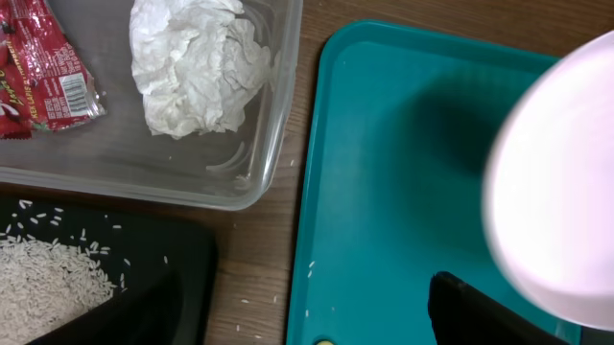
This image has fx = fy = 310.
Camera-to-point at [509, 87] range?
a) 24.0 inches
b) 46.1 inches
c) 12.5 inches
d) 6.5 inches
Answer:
c
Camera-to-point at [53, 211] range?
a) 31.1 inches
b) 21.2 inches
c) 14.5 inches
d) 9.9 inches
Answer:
d
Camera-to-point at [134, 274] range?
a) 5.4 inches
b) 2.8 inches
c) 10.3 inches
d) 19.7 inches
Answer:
c
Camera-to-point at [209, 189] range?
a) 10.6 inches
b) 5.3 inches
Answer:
a
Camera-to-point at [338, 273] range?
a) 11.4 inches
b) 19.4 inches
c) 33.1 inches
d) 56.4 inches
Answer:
a
